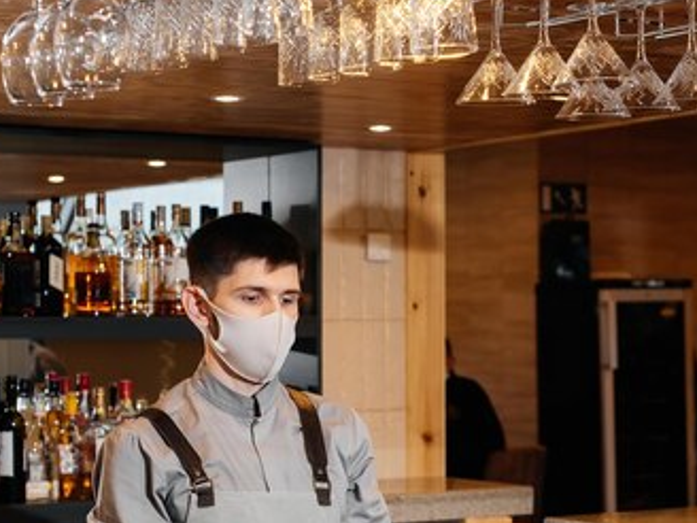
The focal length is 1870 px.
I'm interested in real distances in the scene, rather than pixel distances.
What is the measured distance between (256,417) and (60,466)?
2056mm

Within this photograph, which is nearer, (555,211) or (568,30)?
(568,30)

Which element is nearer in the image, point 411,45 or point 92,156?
point 411,45

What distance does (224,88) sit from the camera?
4792mm

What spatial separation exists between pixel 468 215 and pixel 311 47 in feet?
25.4

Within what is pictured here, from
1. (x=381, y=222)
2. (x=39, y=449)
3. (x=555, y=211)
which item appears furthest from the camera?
(x=555, y=211)

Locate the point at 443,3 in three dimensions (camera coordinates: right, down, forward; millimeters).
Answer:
(158, -431, 3149)

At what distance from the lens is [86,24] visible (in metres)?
2.85

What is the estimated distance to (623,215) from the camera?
1166 cm

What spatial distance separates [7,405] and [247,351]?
6.97 feet

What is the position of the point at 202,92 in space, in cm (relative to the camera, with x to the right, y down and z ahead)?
(-38, -44, 485)

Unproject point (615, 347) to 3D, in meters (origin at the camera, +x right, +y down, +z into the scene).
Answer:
(1.50, 0.48, 10.52)

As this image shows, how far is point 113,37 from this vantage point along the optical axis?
288 cm

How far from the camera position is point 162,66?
10.3 ft

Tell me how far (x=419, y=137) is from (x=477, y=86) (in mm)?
2438

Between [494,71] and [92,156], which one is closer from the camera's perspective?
[494,71]

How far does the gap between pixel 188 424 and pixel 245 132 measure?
97.3 inches

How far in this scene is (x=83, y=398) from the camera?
567 cm

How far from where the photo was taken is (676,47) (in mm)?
4396

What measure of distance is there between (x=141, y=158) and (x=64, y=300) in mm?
661

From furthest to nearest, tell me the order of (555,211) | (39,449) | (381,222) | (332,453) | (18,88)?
(555,211), (381,222), (39,449), (332,453), (18,88)

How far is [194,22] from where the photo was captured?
3020mm

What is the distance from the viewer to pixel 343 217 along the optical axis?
20.7 ft
